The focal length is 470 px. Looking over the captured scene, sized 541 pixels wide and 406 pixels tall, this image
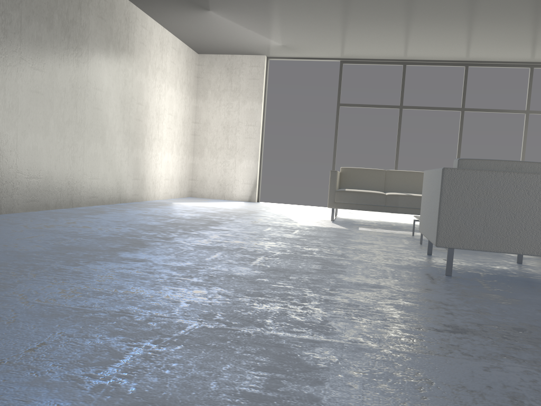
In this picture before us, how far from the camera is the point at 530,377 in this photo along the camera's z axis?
1246mm

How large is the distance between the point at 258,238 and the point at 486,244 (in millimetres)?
1651

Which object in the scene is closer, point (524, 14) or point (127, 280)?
point (127, 280)

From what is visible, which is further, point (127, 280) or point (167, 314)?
point (127, 280)

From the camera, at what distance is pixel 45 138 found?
4.44m

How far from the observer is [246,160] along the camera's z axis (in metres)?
8.08

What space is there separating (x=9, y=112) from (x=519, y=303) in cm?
400

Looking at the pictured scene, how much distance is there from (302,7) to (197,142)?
3391 millimetres

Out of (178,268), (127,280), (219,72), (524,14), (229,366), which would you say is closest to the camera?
(229,366)

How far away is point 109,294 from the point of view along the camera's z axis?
1.77m

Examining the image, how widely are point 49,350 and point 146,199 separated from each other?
219 inches

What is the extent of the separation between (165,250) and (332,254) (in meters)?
1.06

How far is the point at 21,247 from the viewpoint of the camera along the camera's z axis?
2.58 metres

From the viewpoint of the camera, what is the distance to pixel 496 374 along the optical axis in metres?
1.25

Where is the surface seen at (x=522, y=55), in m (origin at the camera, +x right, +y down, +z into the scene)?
(3.72, -2.18, 6.91)

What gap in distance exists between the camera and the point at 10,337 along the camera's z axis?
1275 millimetres

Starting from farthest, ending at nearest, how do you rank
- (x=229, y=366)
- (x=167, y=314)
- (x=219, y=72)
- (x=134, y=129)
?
(x=219, y=72) > (x=134, y=129) > (x=167, y=314) > (x=229, y=366)

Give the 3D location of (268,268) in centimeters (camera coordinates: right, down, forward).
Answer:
(-1, 34, 246)

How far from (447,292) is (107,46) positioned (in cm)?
471

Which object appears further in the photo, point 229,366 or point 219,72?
point 219,72

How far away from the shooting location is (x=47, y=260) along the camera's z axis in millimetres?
2275

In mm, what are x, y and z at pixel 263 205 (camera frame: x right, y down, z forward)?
(-105, 38, 7456)

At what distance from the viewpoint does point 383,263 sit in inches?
112
